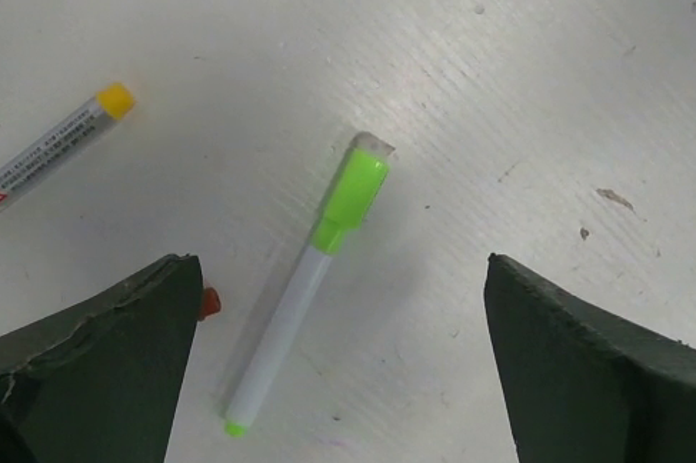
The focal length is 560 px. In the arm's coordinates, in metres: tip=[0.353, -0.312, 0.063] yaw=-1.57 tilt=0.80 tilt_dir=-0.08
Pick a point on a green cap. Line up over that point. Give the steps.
Green cap: at (365, 172)
Spot straight below the gripper: (331, 246)
Offset right in the picture ≈ 0.009 m
Offset up in the picture ≈ 0.024 m
Picture right, in the arm's axes = (cos(yaw), sin(yaw)) = (cos(-1.57), sin(-1.57)) = (0.001, -1.000)
Picture up, in the arm's axes = (-sin(yaw), cos(yaw)) = (1.000, 0.001)
Move = offset right × picture right + offset up × picture up = 0.009 × (0.001, -1.000) + 0.024 × (1.000, 0.001) = (0.024, -0.009) m
Goal = tip + move = (0.353, -0.312) + (0.024, -0.009) = (0.377, -0.321) m
Distance to move = √(0.024² + (-0.009)²) = 0.026 m
Lined up before the move (within 0.02 m)? 0.026 ≥ 0.02, so no
